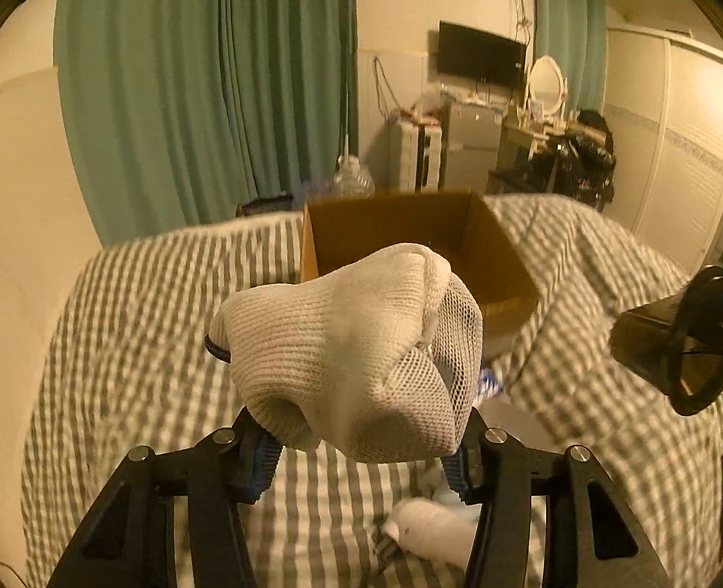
At what distance from the camera does the spot at (471, 350) appear? Round it.
Maybe 8 cm.

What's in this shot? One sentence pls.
Black gripper jaws hold a pale knitted cloth item with a mesh section in front of an open cardboard box, with green curtains and a wall-mounted screen in the background.

Say the depth of the checked bedspread located at (139, 339). Round it.
That's 30 cm.

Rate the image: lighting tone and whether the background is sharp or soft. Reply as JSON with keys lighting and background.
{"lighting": "warm, somewhat dim", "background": "soft"}

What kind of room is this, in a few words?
Looks like a bedroom

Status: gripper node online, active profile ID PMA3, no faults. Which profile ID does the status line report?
The active profile ID is PMA3.

If you measured straight from the checked bedspread located at (139, 339) to the spot at (330, 258) with a ruler, what would you get? Round it.
My estimate is 28 cm.

